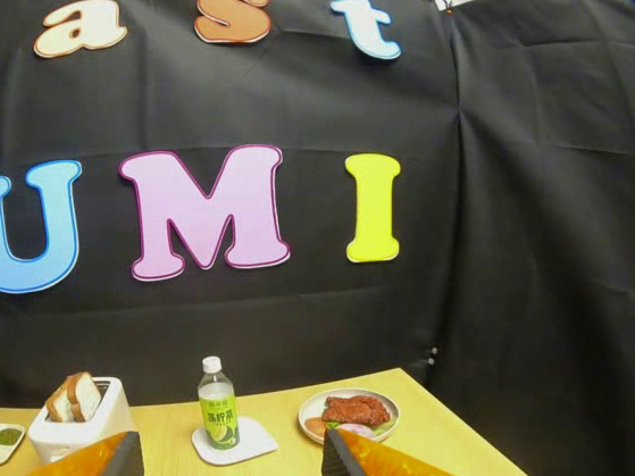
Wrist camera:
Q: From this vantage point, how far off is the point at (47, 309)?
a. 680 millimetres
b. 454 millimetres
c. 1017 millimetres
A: a
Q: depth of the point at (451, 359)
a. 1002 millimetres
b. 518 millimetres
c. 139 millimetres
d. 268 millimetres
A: a
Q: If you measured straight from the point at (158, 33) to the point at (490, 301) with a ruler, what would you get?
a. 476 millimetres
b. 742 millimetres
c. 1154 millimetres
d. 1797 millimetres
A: c
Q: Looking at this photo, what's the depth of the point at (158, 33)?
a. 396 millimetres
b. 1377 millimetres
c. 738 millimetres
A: c
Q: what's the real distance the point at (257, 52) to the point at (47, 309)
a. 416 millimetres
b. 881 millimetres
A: b
